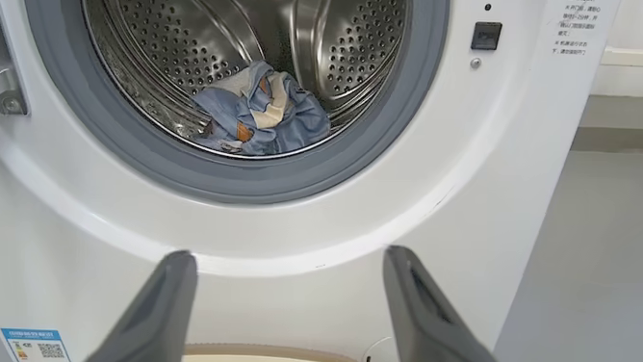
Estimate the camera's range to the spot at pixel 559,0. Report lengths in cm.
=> 36.2
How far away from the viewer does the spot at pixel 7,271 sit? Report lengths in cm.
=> 46.2
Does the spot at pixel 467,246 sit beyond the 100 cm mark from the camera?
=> no
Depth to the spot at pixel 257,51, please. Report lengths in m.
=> 0.728
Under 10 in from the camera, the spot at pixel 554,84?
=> no
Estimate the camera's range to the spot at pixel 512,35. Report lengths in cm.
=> 39.1
